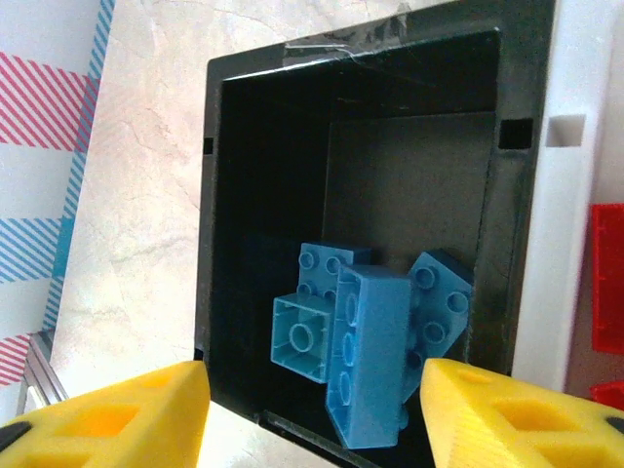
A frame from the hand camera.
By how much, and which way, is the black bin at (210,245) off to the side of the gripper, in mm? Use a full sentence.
In the left-right direction, the black bin at (210,245) is displaced from the claw by 42 mm to the left.
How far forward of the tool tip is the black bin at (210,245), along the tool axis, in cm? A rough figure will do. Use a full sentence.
The forward distance from the fingertips along the approach axis to the black bin at (210,245) is 7 cm.
